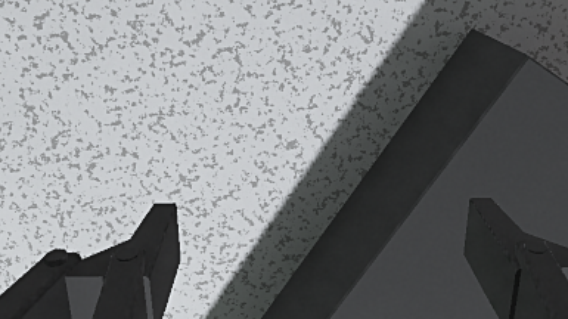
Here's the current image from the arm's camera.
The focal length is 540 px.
For the fingertips to be even with the box at <406, 268>, the arm must advance 4.6 cm.
For the fingertips to be even with the surface at <61, 234>, the arm must advance 9.0 cm.
For the fingertips to be even with the surface at <286, 248>, the arm must advance 9.5 cm.
Measured left/right from the fingertips, the surface at <286, 248> sits 1.0 cm to the left.
In this camera frame, the fingers aim at the box at <406, 268> once they move down.
To center the surface at <61, 234> on the tool axis, the gripper moves 11.3 cm to the left and 5.7 cm down.
From the hand's current position, the box at <406, 268> is to the right.
Viewed through the wrist-mounted camera, the surface at <286, 248> is displaced vertically from the gripper's boresight by 7.0 cm down.
